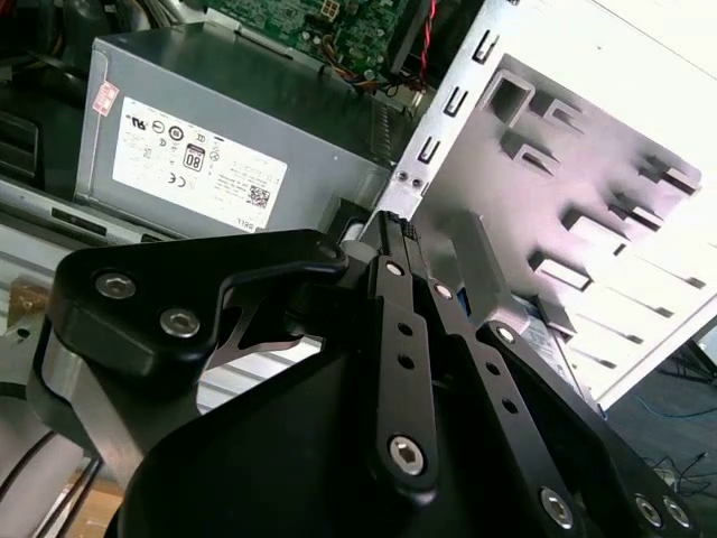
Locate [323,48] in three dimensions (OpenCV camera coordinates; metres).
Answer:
(-0.024, -0.152, 0.307)

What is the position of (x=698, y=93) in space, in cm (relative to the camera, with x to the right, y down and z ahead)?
(25.6, -13.0, 33.0)

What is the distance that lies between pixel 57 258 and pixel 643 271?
1.851 ft

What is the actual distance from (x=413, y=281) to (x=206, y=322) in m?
0.068

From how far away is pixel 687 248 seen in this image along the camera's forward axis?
1.311 ft

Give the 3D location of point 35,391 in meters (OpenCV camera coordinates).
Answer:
(-0.062, 0.024, 0.084)

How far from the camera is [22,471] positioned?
0.392 metres

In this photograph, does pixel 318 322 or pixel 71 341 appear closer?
pixel 71 341

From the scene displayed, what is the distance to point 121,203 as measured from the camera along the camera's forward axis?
0.726 ft

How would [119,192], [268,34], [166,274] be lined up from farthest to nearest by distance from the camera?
1. [268,34]
2. [119,192]
3. [166,274]

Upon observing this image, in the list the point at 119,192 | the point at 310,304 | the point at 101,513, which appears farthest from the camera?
the point at 101,513

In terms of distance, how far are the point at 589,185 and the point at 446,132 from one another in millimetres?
240

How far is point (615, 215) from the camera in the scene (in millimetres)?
376

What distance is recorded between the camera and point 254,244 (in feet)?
0.341

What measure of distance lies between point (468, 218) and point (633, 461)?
303mm

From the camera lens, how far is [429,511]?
0.064 meters

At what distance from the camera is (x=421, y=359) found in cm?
8.8

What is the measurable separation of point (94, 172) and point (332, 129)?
117 millimetres

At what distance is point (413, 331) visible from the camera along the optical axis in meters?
0.096

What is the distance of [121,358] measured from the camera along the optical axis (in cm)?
7.0

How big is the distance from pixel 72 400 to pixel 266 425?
39 millimetres

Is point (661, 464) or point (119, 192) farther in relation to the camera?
point (661, 464)

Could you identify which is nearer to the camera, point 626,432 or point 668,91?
point 668,91
